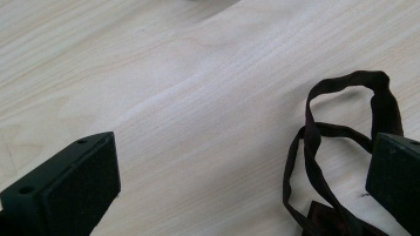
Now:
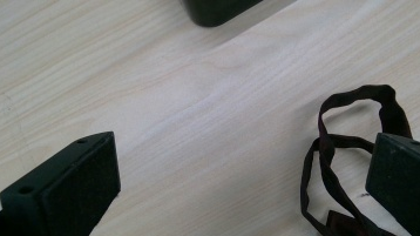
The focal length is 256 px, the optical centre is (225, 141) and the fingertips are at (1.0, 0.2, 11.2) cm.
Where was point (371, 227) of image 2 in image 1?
[351, 219]
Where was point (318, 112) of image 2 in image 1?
[306, 98]
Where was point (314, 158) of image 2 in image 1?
[299, 147]
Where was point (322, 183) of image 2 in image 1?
[305, 174]
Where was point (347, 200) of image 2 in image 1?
[329, 192]
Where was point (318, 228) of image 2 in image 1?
[298, 220]
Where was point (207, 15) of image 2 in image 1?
out of view
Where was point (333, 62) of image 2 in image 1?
[327, 43]
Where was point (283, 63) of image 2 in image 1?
[273, 43]
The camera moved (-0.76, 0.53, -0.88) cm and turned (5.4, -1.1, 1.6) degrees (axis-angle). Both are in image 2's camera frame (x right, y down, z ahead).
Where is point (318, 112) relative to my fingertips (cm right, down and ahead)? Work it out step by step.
Same point in image 1: (306, 98)
Lens distortion: small
With the camera's turn undone = (306, 98) rotated by (-5.4, 1.1, -1.6) degrees = (310, 120)
Shift in x = 310 - 318 = -8 px, too small to triangulate
Estimated depth ~ 16.0 cm
Right of the camera = (x - centre x) * depth / focal length = (318 - 225) * 16.0 / 256 = 5.8 cm
Down from the camera = (y - centre y) * depth / focal length = (112 - 141) * 16.0 / 256 = -1.8 cm
Offset = (right, down, depth) - fingertips = (5.8, -1.8, 16.0) - (1.0, 0.2, 11.2) = (4.8, -2.0, 4.8) cm
Is that point where the fingertips would close? no
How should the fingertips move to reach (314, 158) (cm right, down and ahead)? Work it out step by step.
Same point in image 1: (299, 147)
Lens distortion: small
With the camera's turn undone = (299, 147) rotated by (-5.4, 1.1, -1.6) degrees = (305, 169)
Shift in y = 169 - 158 = 11 px
Pixels from centre = 169 - 141 = 28 px
Depth = (focal length * move down - pixels from centre * move ahead) / shift = (256 * 0.53 - 28 * (-0.88)) / 11 = (135.68 - (-24.64)) / 11 = 160.32 / 11 = 14.6 cm
Right of the camera = (x - centre x) * depth / focal length = (314 - 225) * 14.6 / 256 = 5.1 cm
Down from the camera = (y - centre y) * depth / focal length = (158 - 141) * 14.6 / 256 = 1.0 cm
Offset = (right, down, depth) - fingertips = (5.1, 1.0, 14.6) - (1.0, 0.2, 11.2) = (4.1, 0.8, 3.4) cm
Is that point where the fingertips would close? no
